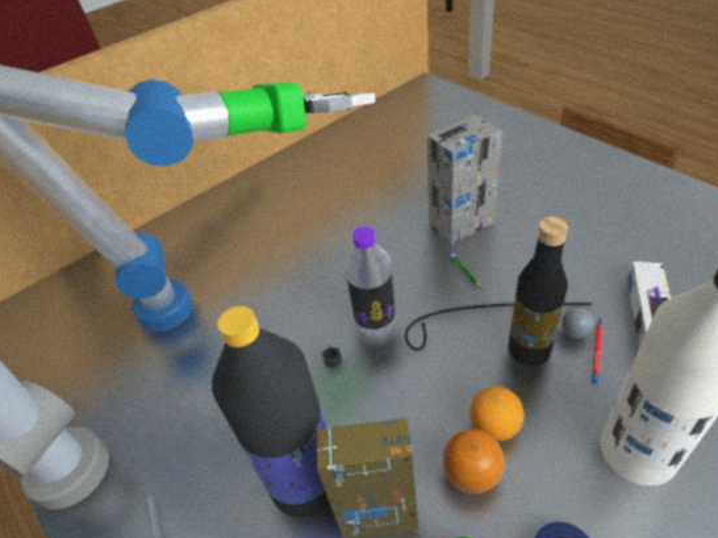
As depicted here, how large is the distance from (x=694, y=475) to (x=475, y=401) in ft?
0.86

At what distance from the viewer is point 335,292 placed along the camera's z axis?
2.874 feet

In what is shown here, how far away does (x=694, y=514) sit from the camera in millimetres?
585

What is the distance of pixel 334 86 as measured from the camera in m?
1.20

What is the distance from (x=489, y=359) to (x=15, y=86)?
647 millimetres

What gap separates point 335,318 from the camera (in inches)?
32.98

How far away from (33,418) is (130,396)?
0.18 m

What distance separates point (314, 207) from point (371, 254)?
353 mm

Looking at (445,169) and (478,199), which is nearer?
(445,169)

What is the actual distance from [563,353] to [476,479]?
25.0 centimetres

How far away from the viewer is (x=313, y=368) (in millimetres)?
778

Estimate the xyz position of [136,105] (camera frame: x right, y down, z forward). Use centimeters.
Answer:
(-23.1, -16.9, 57.2)

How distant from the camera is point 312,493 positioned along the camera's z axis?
0.60 meters

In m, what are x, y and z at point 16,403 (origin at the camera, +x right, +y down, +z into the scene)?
(-0.353, 0.139, 0.571)

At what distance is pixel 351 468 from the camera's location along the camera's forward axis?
48.6 centimetres

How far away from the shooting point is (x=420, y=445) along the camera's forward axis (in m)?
0.68

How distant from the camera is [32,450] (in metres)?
0.60

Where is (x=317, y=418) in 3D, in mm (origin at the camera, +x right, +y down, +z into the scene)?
(-41, 149, 539)

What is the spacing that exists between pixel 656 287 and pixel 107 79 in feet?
2.95
